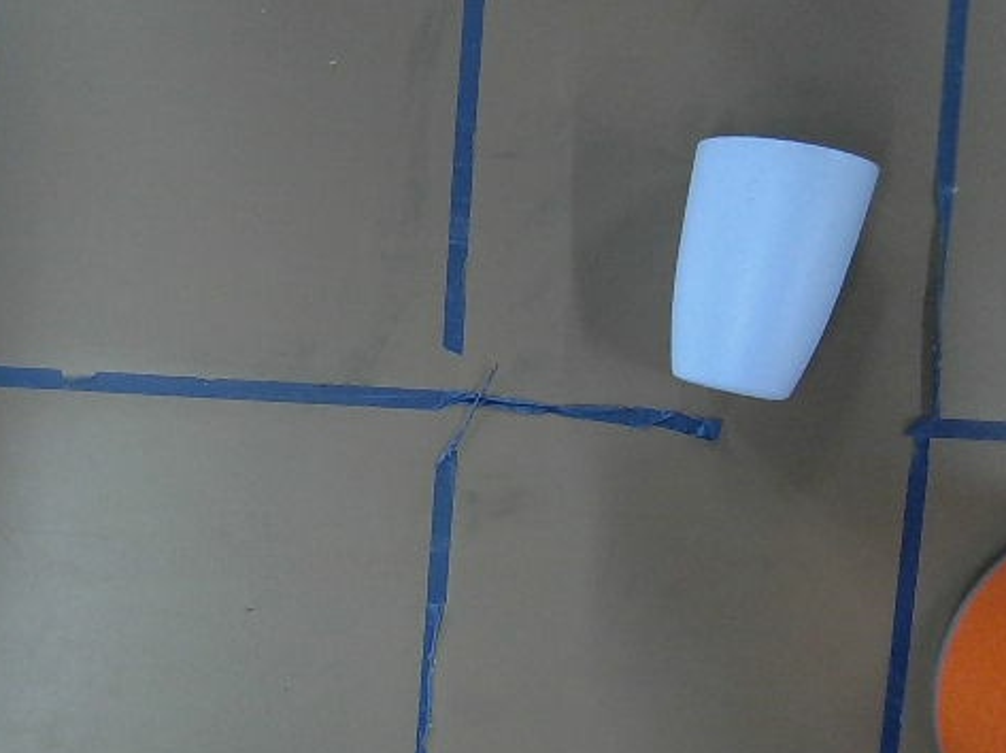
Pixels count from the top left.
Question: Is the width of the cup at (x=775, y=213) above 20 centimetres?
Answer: No.

